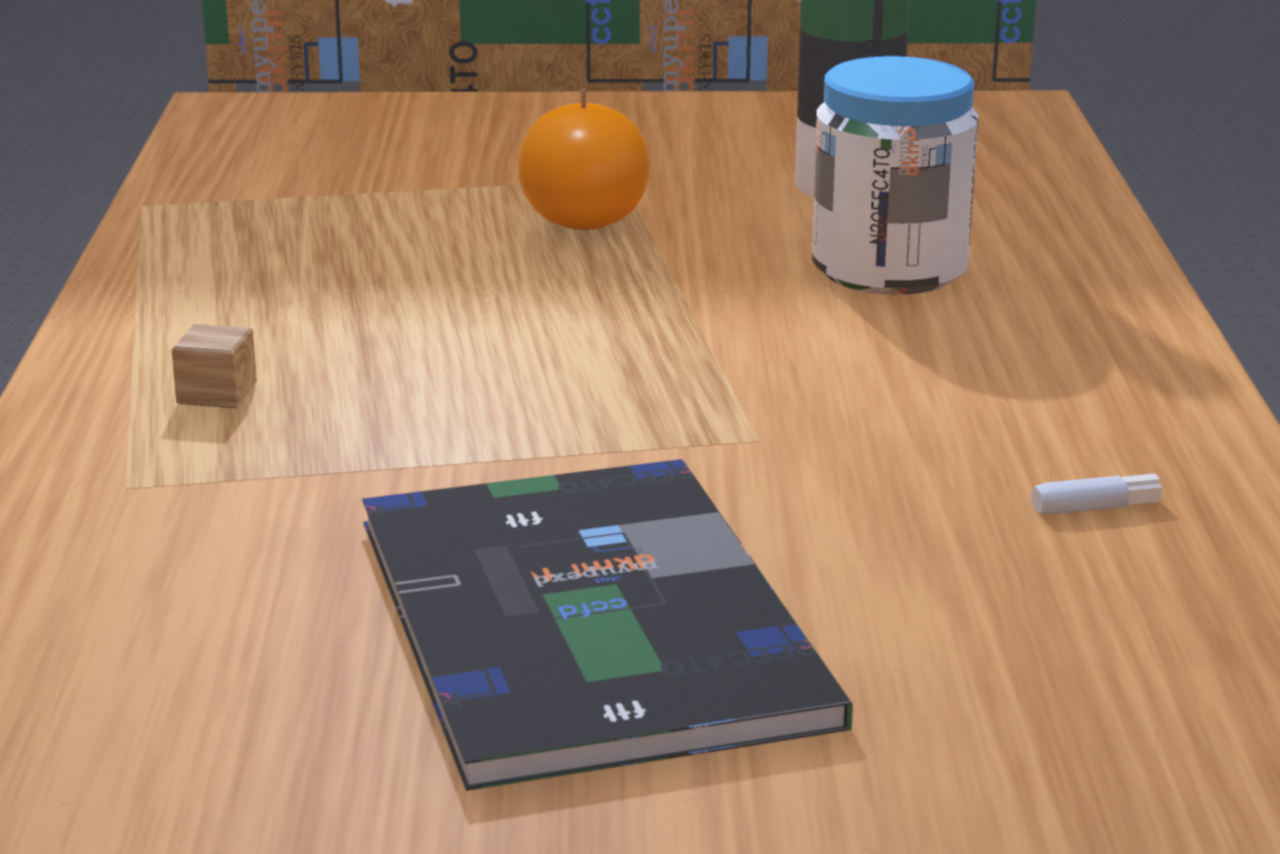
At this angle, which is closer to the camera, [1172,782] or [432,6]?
[1172,782]

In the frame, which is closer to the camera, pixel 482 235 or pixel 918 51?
pixel 482 235

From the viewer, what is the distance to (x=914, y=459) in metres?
0.99

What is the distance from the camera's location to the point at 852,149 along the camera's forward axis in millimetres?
1130

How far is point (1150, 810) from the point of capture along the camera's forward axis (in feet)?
2.46

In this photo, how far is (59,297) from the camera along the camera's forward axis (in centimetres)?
115.4

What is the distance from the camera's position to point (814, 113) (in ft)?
4.19

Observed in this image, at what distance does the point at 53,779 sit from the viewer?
765 millimetres

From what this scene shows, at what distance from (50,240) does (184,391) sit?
214.7cm

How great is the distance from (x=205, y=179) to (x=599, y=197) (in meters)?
0.25

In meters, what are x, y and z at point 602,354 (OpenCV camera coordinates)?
(-0.018, -0.034, 1.090)

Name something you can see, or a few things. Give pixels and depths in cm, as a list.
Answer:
- plug [1096, 493]: 93.8 cm
- jar [894, 175]: 112.7 cm

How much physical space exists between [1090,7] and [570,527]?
3494 mm

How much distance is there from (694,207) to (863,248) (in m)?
0.16

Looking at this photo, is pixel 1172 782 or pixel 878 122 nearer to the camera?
pixel 1172 782

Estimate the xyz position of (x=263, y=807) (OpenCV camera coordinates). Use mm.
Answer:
(-123, 125, 751)

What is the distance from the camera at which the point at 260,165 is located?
1.34 m

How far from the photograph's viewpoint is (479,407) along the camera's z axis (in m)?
1.03
